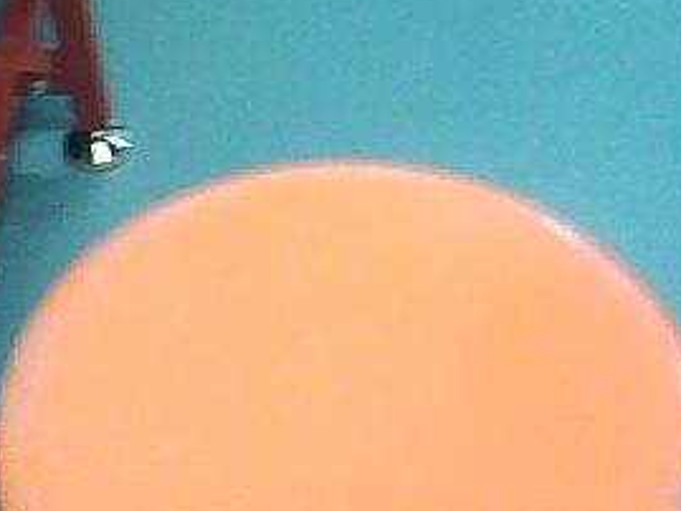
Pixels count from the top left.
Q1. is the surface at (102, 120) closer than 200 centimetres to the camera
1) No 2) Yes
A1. 2

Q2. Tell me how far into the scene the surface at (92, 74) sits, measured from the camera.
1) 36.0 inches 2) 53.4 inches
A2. 2

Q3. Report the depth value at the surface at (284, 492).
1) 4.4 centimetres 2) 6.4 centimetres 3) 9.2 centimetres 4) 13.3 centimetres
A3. 3

